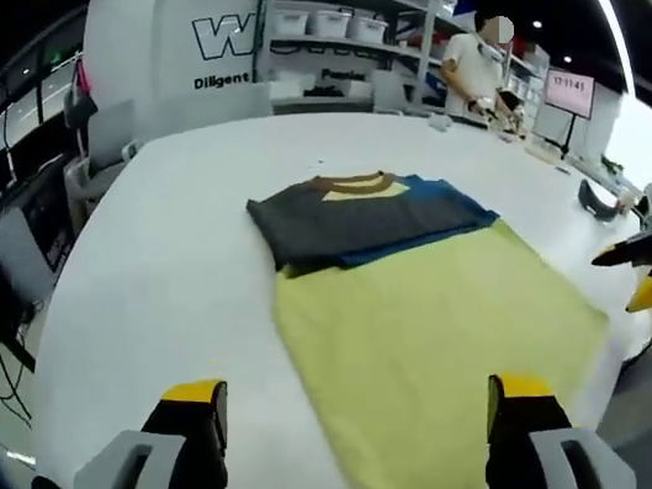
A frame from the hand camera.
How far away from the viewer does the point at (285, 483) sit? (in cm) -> 10.7 cm.
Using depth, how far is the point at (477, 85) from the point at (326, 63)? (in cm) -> 175.6 cm.
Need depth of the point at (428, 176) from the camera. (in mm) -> 480 mm.
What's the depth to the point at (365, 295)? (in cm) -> 23.0 cm.
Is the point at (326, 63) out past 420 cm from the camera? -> No.
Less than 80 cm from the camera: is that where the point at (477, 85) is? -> No.
